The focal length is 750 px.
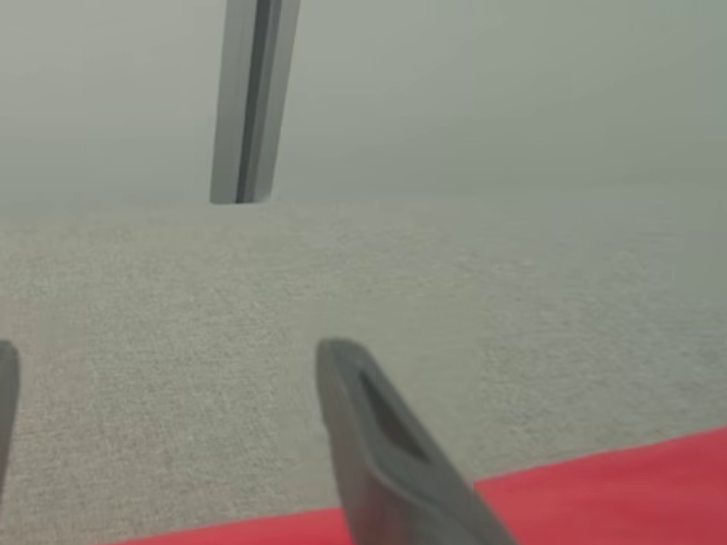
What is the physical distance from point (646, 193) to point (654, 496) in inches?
14.33

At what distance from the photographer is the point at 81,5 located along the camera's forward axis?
61.4 centimetres

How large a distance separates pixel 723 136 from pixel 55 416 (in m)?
0.935

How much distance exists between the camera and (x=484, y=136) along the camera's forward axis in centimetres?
86.9

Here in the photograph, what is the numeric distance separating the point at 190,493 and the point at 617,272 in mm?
280

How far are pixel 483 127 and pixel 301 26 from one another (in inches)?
9.54

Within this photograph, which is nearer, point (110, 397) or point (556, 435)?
point (110, 397)

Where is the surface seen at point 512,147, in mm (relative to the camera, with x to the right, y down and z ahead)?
(159, -139, 892)

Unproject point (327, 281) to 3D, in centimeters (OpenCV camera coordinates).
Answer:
(-1.7, 0.4, 37.0)

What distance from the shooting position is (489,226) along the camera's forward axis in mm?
468

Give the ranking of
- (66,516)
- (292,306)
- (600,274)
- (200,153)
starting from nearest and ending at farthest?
(66,516) < (292,306) < (600,274) < (200,153)

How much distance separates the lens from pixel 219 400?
274 millimetres

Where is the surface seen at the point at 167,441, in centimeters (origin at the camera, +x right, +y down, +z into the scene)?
(-6.5, 5.8, 24.9)

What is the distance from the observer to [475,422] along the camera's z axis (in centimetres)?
29.3

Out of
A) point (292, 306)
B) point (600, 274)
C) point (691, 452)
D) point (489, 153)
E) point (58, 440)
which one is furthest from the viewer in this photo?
point (489, 153)

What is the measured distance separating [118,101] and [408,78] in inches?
11.73

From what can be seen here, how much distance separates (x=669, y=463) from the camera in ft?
0.881

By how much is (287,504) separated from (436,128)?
2.135ft

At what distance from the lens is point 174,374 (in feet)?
0.925

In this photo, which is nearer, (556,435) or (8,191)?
(556,435)

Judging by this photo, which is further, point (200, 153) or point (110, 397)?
point (200, 153)

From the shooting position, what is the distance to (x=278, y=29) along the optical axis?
2.341 feet

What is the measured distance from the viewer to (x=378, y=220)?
45.5 cm
